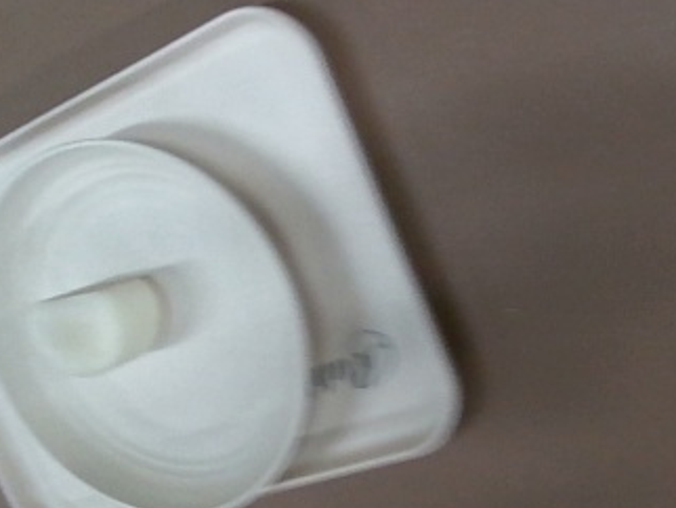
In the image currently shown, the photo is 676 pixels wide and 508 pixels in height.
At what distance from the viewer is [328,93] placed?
0.36m

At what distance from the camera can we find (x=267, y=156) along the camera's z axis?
0.39 metres

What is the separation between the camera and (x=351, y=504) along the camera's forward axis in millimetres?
421

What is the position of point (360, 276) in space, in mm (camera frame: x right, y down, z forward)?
(11, 10, 381)

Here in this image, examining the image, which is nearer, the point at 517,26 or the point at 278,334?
the point at 517,26

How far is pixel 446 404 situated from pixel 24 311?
0.796 ft

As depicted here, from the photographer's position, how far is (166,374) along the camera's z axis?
1.470 feet

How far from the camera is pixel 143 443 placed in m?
0.47

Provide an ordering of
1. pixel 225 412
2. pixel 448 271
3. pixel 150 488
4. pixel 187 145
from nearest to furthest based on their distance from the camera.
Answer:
1. pixel 448 271
2. pixel 187 145
3. pixel 225 412
4. pixel 150 488

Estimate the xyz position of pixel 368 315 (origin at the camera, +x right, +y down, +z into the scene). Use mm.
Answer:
(15, 29, 384)

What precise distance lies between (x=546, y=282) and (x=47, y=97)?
27.2 centimetres

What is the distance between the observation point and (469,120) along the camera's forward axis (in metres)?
0.34

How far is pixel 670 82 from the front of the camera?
0.30 meters

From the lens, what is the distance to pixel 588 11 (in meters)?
0.31

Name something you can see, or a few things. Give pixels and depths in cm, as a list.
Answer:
- bun [101, 326]: 42.9 cm

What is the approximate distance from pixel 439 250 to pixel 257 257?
9.3cm

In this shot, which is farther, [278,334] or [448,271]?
[278,334]

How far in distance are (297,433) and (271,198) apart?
0.12 metres
